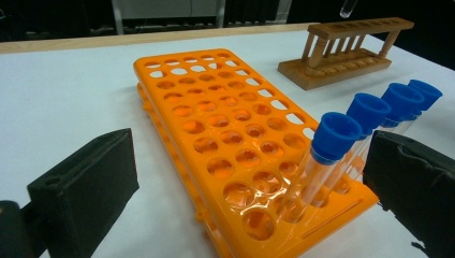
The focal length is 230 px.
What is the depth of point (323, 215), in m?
0.141
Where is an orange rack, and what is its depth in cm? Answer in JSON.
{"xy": [236, 131], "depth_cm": 18.8}
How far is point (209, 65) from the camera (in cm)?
27.3
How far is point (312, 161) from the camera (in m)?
0.107
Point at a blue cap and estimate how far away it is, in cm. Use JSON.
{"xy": [368, 110], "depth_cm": 10.3}
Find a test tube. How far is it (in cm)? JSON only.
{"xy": [338, 131], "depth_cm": 10.0}
